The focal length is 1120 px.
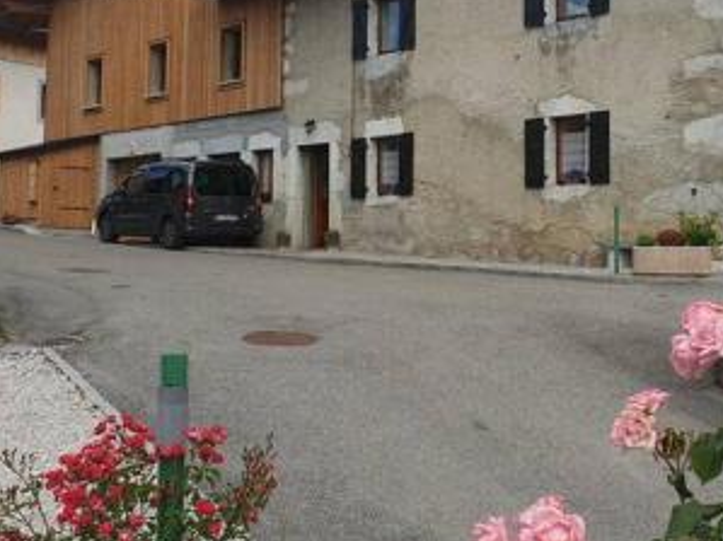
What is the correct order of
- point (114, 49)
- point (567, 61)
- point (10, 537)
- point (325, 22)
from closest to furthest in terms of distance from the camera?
1. point (10, 537)
2. point (567, 61)
3. point (325, 22)
4. point (114, 49)

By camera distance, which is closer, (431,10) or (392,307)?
(392,307)

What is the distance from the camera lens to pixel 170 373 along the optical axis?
3.99m

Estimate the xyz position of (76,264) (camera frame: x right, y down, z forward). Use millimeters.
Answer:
(-4185, -116, 17240)

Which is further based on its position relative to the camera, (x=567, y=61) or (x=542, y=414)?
(x=567, y=61)

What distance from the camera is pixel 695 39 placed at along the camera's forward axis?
16296mm

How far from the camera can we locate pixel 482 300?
1267 cm

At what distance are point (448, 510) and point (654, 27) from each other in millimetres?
12874

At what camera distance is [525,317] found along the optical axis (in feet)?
36.6

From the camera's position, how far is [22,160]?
1317 inches

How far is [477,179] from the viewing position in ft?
64.6

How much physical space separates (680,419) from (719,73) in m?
10.1

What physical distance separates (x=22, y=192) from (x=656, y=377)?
2789 cm

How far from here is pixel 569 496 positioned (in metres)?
5.84

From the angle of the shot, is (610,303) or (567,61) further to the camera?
(567,61)

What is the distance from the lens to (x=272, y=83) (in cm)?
2450

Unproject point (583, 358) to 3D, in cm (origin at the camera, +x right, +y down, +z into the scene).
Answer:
(184, 73, 918)

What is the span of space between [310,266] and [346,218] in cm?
432

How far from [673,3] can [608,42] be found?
1.27 metres

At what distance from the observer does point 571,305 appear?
11926 mm

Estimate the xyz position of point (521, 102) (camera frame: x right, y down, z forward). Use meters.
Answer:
(2.74, -2.88, 18.88)

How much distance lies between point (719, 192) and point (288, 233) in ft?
34.9

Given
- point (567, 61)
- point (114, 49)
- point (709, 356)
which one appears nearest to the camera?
point (709, 356)
